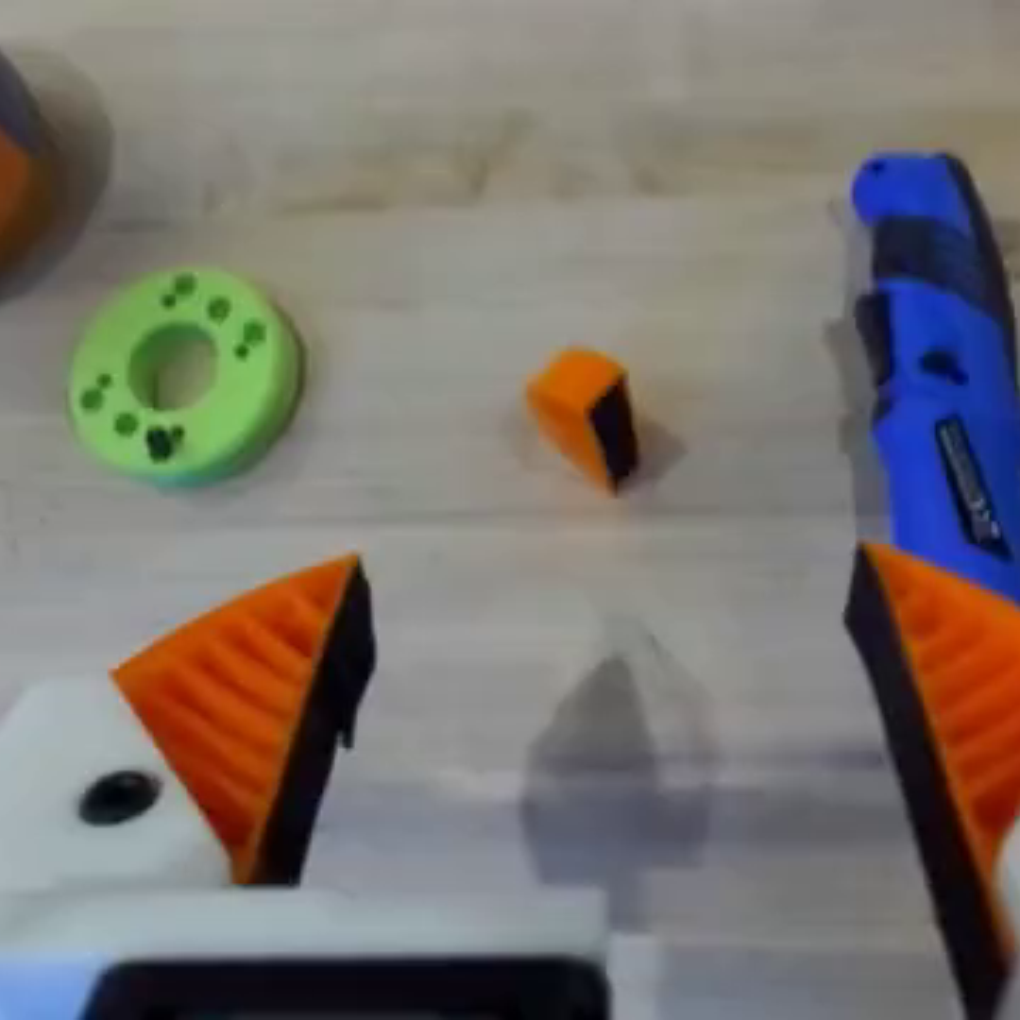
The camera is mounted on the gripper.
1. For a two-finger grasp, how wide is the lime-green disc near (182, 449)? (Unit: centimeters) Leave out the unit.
9.0
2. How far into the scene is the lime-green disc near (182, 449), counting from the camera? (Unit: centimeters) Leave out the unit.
40.1
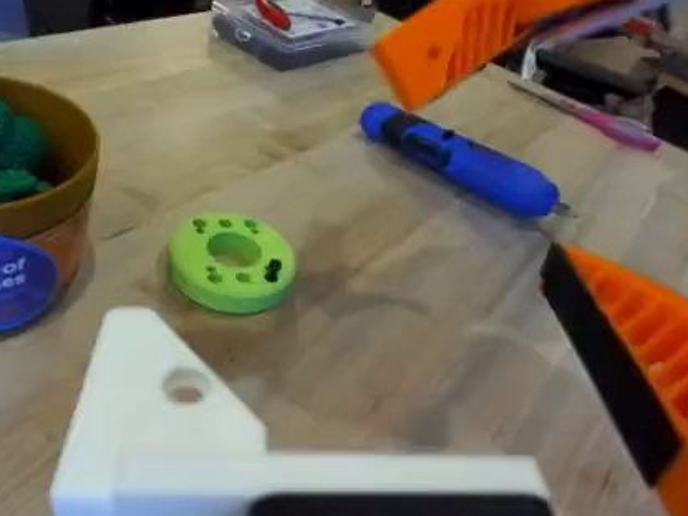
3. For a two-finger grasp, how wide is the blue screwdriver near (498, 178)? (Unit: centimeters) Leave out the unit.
4.4
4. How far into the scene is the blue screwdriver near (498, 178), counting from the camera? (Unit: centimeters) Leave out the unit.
56.5
